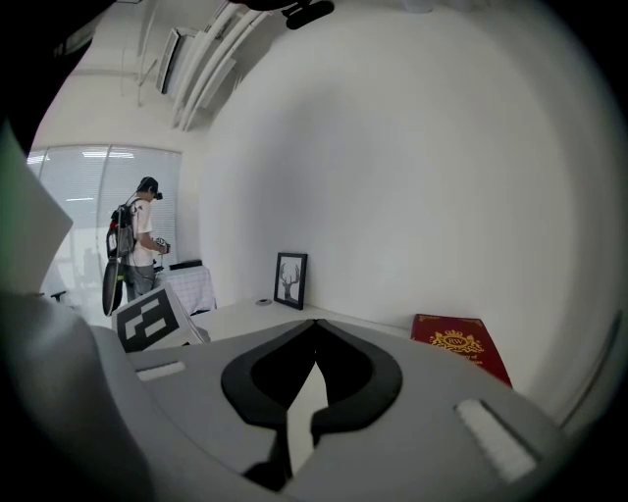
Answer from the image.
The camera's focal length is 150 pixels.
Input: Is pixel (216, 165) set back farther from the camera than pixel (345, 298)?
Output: Yep
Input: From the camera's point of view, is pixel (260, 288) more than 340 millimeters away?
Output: Yep
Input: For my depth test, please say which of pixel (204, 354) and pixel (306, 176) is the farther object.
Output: Pixel (306, 176)
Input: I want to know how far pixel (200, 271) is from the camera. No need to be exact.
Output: Roughly 1388 millimeters
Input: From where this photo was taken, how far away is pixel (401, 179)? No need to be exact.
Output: Roughly 321 millimeters
